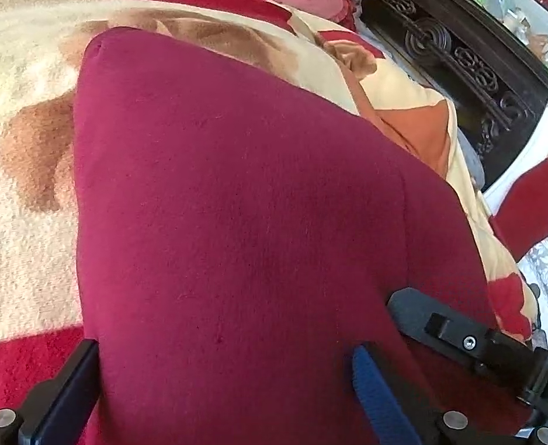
Which is farther away in this picture, pixel (311, 299) or pixel (378, 120)? -> Pixel (378, 120), I'd say.
Let me know the depth of pixel (111, 230). -> It's roughly 105 millimeters from the lens.
What distance is pixel (169, 156) from the camera at? -> I'd say 112 millimeters.
please estimate depth for pixel (480, 367) -> Around 113 millimeters.
how much behind pixel (129, 386) is pixel (0, 309) -> 21 millimeters more distance.
What's the length of the vector from pixel (0, 309) to pixel (111, 230)? -> Close to 63 millimeters.
